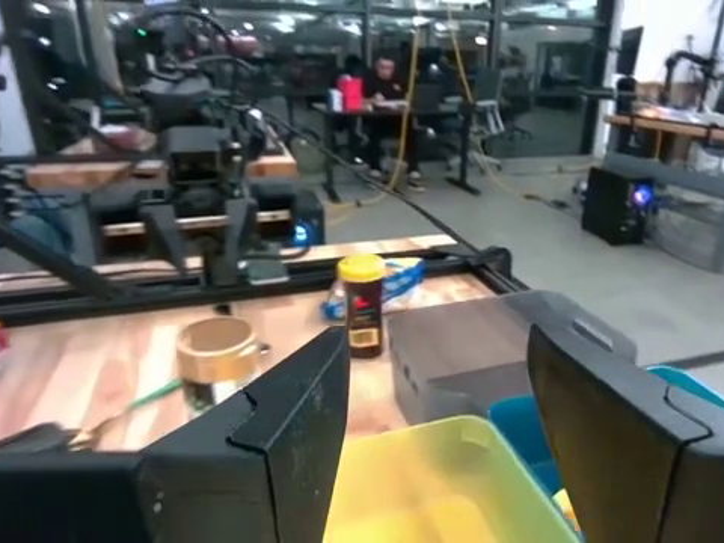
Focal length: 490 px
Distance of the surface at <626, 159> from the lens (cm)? I'd say 341.8cm.
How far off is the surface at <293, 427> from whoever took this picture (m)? It's 0.068m away.
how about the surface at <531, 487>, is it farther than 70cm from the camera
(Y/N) N
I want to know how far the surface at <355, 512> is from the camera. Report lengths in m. About 0.347m from the camera.
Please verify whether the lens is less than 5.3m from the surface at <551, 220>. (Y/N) Y
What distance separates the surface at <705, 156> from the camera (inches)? 126.2in from the camera.
